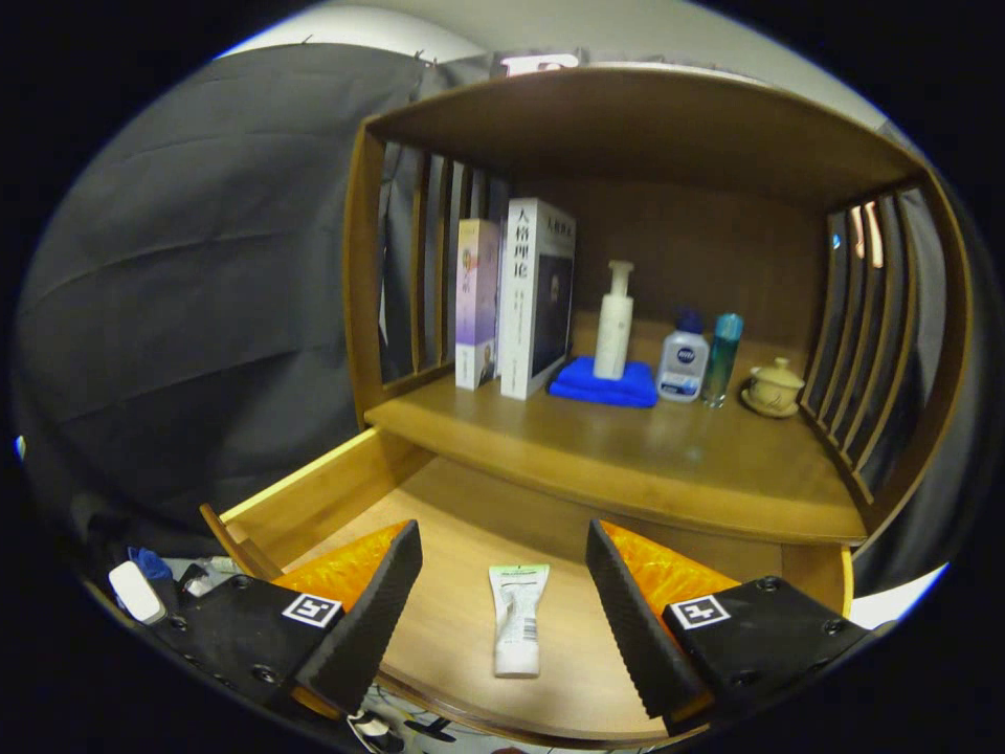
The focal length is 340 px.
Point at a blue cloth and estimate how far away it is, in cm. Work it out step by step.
Pixel: (628, 391)
Opposite edges: (556, 377), (653, 386)
Span in the image = √((653 − 556)² + (386 − 377)²) = 97 px
Actual span ≈ 12.3 cm
Distance = focal length × actual span / span in the image = 340 × 12.3 / 97 = 43.1 cm
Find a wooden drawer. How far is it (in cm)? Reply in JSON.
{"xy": [493, 522], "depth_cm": 34.5}
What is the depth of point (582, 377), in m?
0.422
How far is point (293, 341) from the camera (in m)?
0.736
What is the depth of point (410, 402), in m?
0.390
